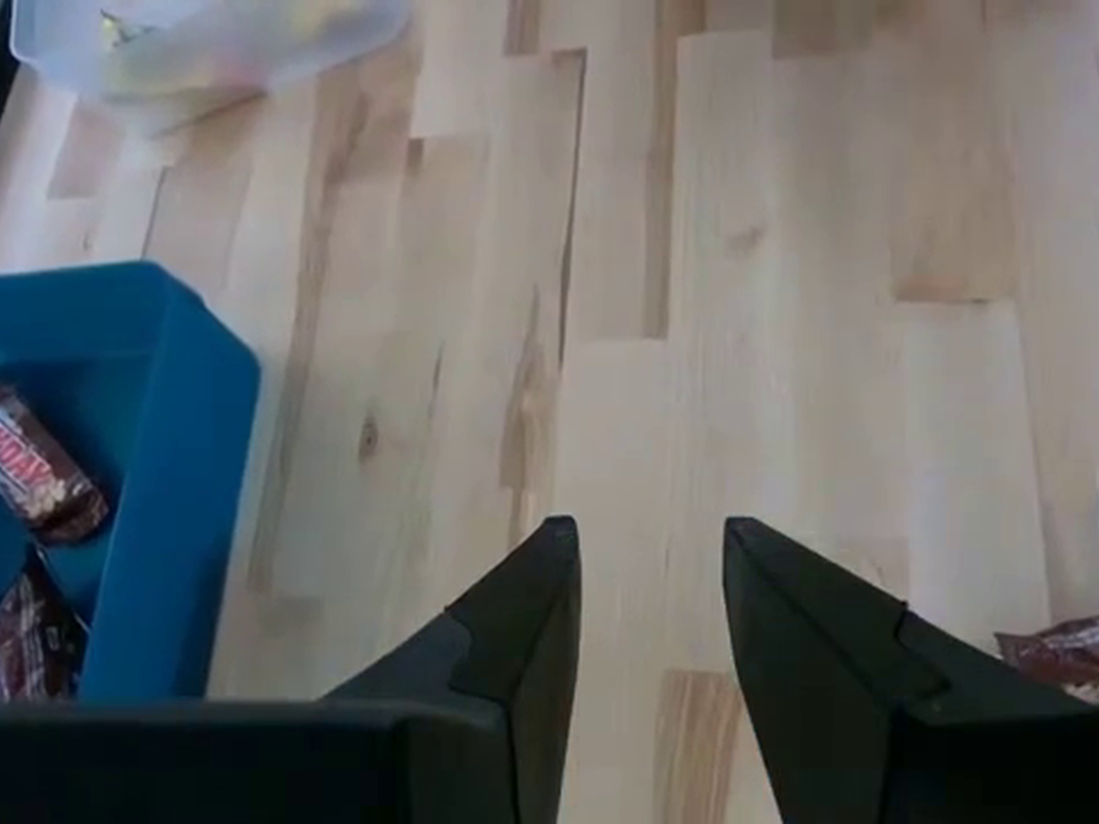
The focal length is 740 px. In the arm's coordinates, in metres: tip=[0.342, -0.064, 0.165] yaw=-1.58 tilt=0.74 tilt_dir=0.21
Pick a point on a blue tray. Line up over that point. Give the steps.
Blue tray: pixel (129, 367)
Where the gripper would land: (708, 638)
Error right in the image ~ -0.269 m
Error up in the image ~ 0.131 m
Image right, in the arm's axes = (cos(yaw), sin(yaw)) = (cos(-1.58), sin(-1.58)) = (-0.009, -1.000)
Image up, in the arm's axes = (-sin(yaw), cos(yaw)) = (1.000, -0.009)
Move = error right * image right + error up * image up = -0.269 * (-0.009, -1.000) + 0.131 * (1.000, -0.009) = (0.133, 0.268) m
Target = tip + move = (0.342, -0.064) + (0.133, 0.268) = (0.475, 0.204) m
Distance to move = sqrt(0.133**2 + 0.268**2) = 0.299 m
Lined up before moving (within 0.02 m)? 0.299 >= 0.02, so no
